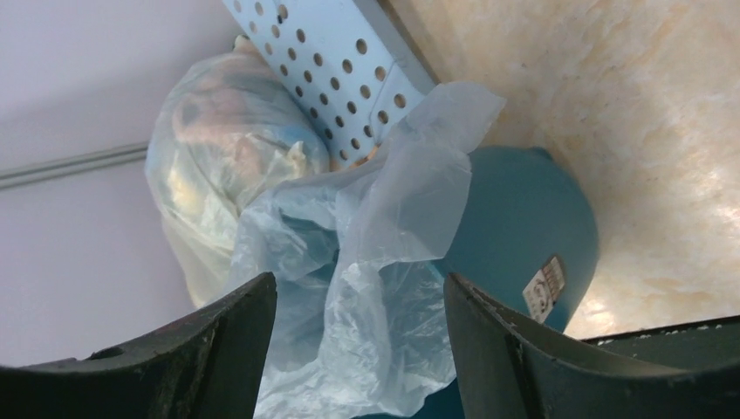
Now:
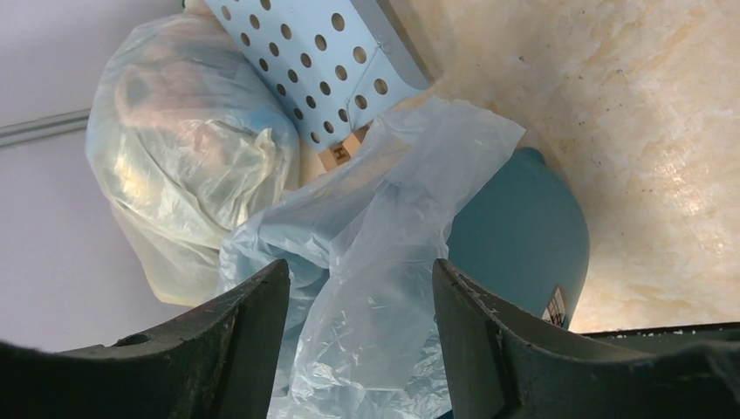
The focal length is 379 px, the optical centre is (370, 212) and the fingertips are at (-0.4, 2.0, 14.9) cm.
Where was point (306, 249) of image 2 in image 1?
[319, 210]
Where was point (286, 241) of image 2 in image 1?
[300, 202]
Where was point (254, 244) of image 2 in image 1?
[268, 207]
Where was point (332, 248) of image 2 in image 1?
[341, 199]
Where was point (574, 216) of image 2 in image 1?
[583, 210]
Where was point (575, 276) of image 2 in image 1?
[584, 264]
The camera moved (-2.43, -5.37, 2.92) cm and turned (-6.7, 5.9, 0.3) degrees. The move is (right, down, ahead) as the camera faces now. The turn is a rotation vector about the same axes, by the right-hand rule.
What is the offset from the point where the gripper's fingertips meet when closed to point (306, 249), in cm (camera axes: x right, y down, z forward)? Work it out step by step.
Same point in image 1: (319, 210)
Lens distortion: small
With the camera's turn undone = (319, 210) rotated by (6.7, -5.9, -0.3) degrees = (278, 165)
Shift in y = 165 - 249 = -84 px
Pixels from centre = 165 - 212 = -47 px
Depth = (focal length × move down - pixels from centre × move ahead) / shift = (379 × (-5.37) - (-47) × 2.92) / (-84) = (-2035.23 - (-137.24)) / (-84) = -1897.99 / (-84) = 22.6 cm
Right of the camera = (x - centre x) × depth / focal length = (306 - 370) × 22.6 / 379 = -3.8 cm
Down from the camera = (y - centre y) × depth / focal length = (249 - 212) × 22.6 / 379 = 2.2 cm
Offset = (right, down, depth) - fingertips = (-3.8, 2.2, 22.6) - (-0.4, 2.0, 14.9) = (-3.4, 0.2, 7.7) cm
Is that point where the fingertips would close? no
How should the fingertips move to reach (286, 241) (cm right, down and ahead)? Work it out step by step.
Same point in image 1: (300, 202)
Lens distortion: small
With the camera's turn undone = (300, 202) rotated by (6.7, -5.9, -0.3) degrees = (258, 157)
Shift in y = 157 - 241 = -84 px
Pixels from centre = 157 - 212 = -55 px
Depth = (focal length × move down - pixels from centre × move ahead) / shift = (379 × (-5.37) - (-55) × 2.92) / (-84) = (-2035.23 - (-160.6)) / (-84) = -1874.63 / (-84) = 22.3 cm
Right of the camera = (x - centre x) × depth / focal length = (286 - 370) × 22.3 / 379 = -4.9 cm
Down from the camera = (y - centre y) × depth / focal length = (241 - 212) × 22.3 / 379 = 1.7 cm
Offset = (right, down, depth) - fingertips = (-4.9, 1.7, 22.3) - (-0.4, 2.0, 14.9) = (-4.5, -0.3, 7.4) cm
Is that point where the fingertips would close? no
